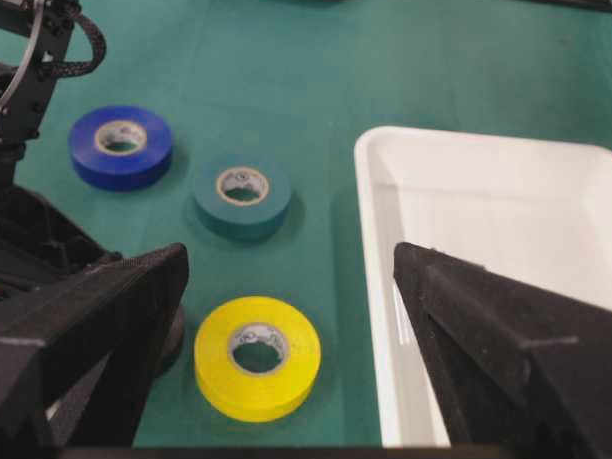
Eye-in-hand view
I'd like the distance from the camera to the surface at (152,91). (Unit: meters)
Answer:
about 0.542 m
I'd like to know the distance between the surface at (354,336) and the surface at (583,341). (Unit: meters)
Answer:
about 0.332 m
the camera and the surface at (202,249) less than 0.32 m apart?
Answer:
no
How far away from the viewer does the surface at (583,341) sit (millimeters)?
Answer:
about 88 mm
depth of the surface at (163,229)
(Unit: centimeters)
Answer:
about 44.8 cm
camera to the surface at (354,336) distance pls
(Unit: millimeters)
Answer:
about 415 mm
